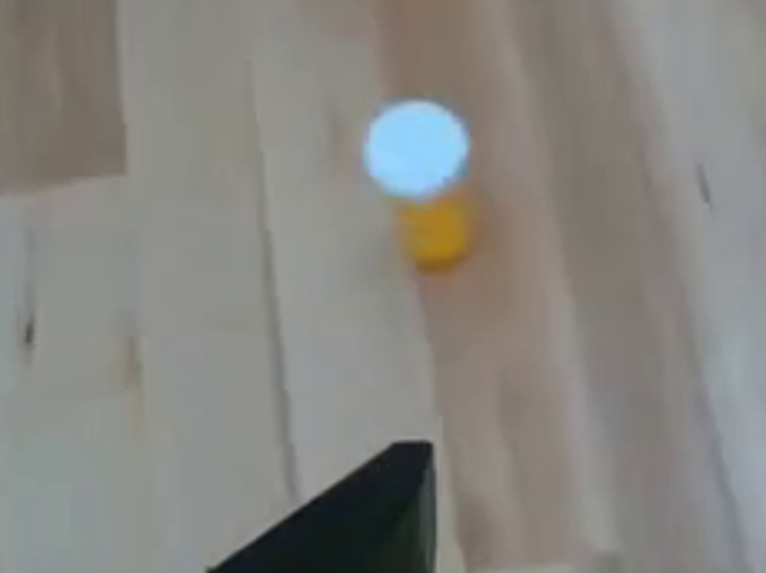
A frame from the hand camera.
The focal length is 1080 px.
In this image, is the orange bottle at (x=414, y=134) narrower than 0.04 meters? Yes.
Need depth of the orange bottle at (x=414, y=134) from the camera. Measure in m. 0.283 meters.
